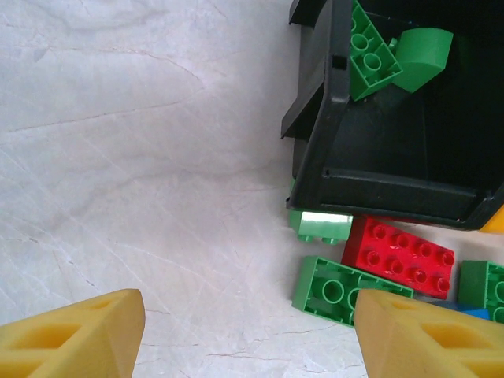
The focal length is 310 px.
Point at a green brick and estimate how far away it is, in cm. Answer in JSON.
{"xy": [375, 67], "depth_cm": 20.8}
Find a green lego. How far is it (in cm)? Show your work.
Location: (327, 287)
Opposite edges: (343, 323), (360, 271)
Apparent size = sqrt((360 - 343)^2 + (323 - 271)^2) = 55 px
Real size ≈ 3.0 cm
Distance from the camera = focal length * real size / apparent size = 310 * 3.0 / 55 = 16.9 cm
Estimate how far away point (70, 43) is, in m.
0.195
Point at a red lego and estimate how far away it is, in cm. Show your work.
Location: (380, 250)
Opposite edges: (391, 280), (409, 233)
Apparent size = sqrt((409 - 391)^2 + (280 - 233)^2) = 50 px
Real size ≈ 3.1 cm
Distance from the camera = focal length * real size / apparent size = 310 * 3.1 / 50 = 19.2 cm
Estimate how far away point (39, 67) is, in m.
0.189
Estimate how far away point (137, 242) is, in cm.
17.9
